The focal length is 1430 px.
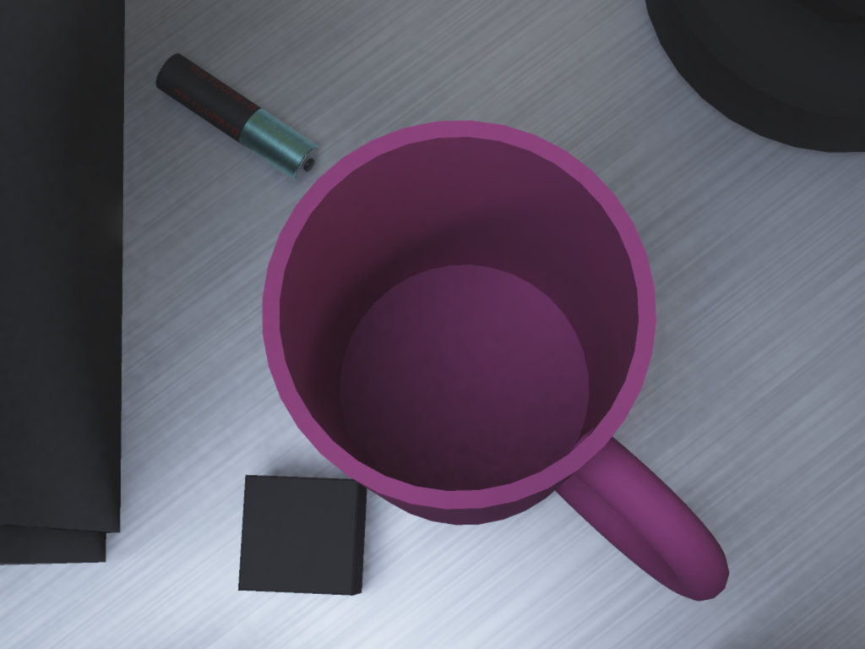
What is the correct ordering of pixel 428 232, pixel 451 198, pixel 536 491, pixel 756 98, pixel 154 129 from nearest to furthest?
pixel 536 491
pixel 451 198
pixel 428 232
pixel 756 98
pixel 154 129

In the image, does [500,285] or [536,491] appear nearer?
[536,491]

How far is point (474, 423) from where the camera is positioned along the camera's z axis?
351 mm

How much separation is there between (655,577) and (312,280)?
0.325 ft

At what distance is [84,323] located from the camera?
0.327 metres

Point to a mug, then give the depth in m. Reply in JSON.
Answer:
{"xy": [478, 339], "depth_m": 0.354}

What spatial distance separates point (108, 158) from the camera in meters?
0.353

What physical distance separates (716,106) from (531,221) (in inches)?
3.49

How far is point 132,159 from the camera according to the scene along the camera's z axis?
0.369m

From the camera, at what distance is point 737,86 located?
341 millimetres

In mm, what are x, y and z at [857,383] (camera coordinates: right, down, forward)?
(105, 14, 354)

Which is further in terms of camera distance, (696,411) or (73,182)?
(696,411)

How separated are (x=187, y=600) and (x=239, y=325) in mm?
69

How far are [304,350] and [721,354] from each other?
0.123m

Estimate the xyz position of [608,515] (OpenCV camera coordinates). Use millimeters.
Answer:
(39, 43, 319)

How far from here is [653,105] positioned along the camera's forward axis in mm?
367

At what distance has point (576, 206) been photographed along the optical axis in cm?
26.2

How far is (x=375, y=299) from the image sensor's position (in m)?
0.354
